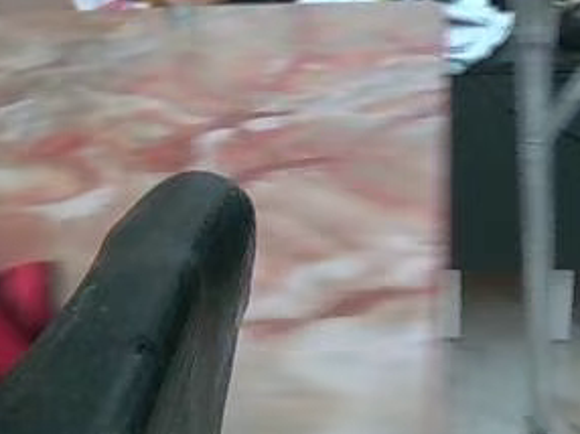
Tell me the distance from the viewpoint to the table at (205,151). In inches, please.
Looks like 18.2 in.
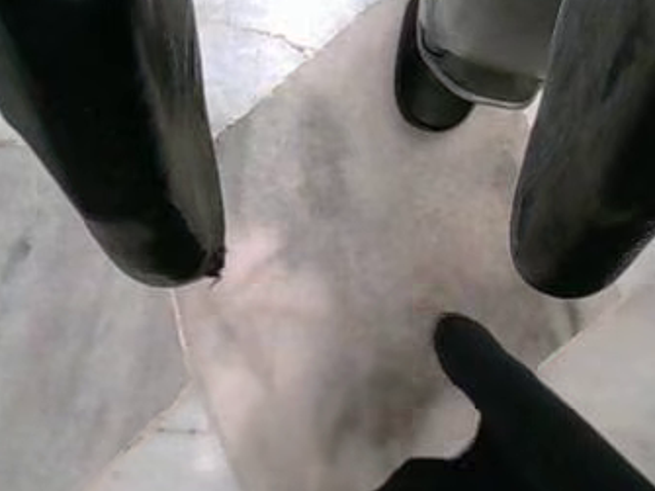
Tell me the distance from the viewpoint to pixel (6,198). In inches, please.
Looks like 25.2 in.
